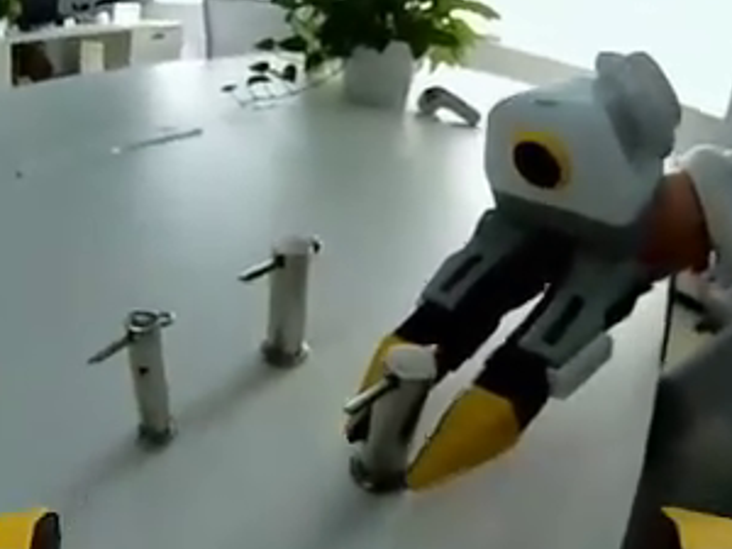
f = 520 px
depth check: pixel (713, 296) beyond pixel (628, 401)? yep
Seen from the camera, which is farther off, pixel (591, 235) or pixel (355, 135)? pixel (355, 135)
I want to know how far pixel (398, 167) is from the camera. 60.6cm
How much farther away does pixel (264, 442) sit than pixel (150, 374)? 3.3cm
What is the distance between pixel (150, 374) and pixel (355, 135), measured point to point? 57.4cm
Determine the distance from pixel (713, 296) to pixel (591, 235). 134.3cm
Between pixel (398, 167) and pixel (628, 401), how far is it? 40.1cm
